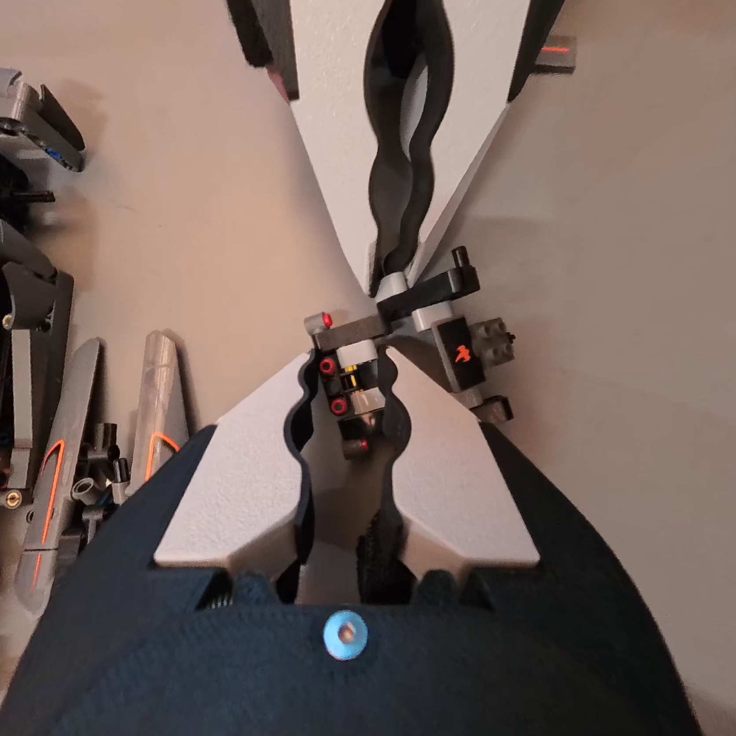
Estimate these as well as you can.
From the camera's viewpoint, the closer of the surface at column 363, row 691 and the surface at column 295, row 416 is the surface at column 363, row 691.
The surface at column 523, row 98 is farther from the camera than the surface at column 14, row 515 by 4 centimetres.
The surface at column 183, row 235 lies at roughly 16 centimetres from the camera.
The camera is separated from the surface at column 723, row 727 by 13 centimetres.
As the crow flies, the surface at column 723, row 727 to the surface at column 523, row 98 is 27 centimetres.
